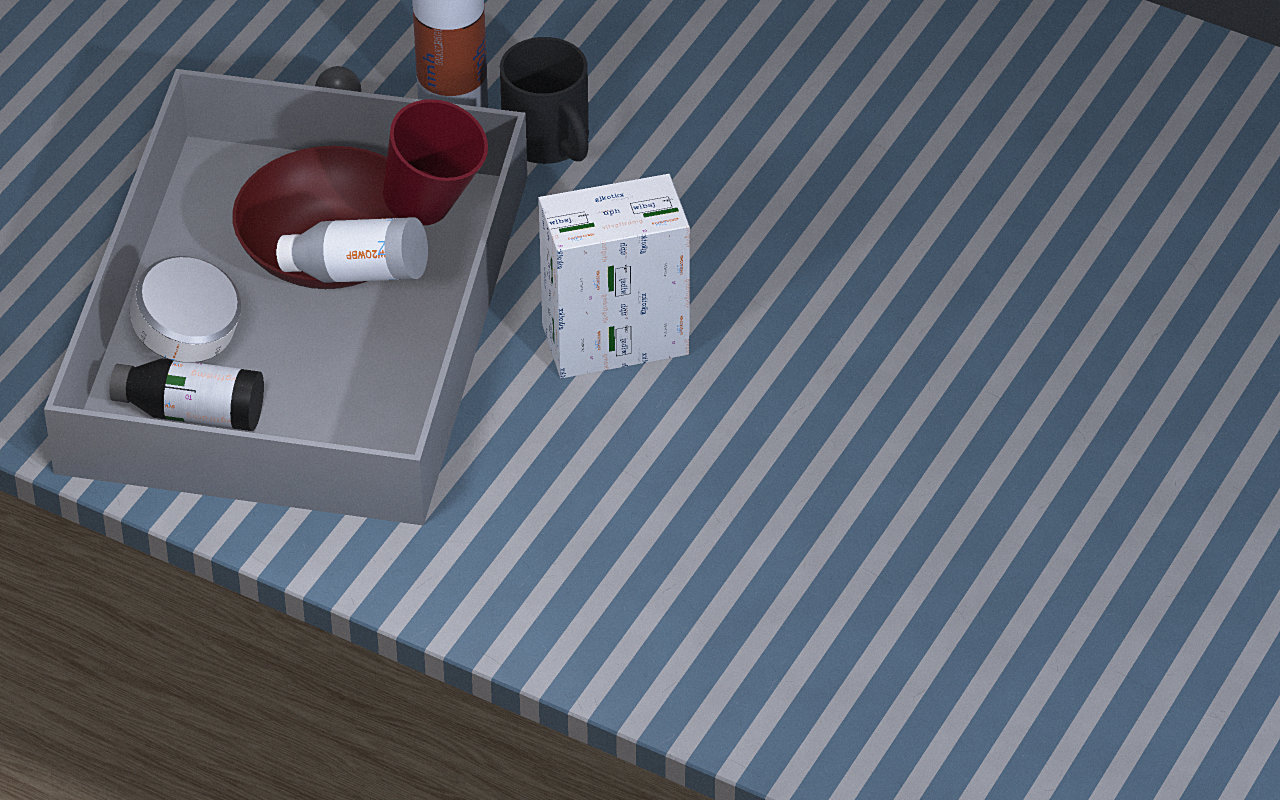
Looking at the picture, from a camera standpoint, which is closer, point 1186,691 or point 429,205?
point 1186,691

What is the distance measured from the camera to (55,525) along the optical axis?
4.48 m

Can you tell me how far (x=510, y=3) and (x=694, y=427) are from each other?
0.54 m

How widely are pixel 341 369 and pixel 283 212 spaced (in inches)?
7.10

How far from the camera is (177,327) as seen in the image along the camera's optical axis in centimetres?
346.9

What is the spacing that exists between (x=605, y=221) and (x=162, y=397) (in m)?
0.38

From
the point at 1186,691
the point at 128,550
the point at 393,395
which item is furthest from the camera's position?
the point at 128,550

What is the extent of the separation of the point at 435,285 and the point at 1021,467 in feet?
1.68

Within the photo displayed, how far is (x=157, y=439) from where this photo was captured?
3.42 metres

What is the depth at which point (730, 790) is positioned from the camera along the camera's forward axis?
3.26m

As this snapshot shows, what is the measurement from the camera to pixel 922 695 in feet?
10.87

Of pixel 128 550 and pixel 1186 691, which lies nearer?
pixel 1186 691

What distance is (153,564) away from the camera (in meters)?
4.44

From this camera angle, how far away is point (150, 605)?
4.40 metres

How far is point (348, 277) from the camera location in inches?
138.73

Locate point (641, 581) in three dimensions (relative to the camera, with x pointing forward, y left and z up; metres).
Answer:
(3.393, -0.001, -0.140)

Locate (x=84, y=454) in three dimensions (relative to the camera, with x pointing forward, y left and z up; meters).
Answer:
(3.449, 0.437, -0.043)
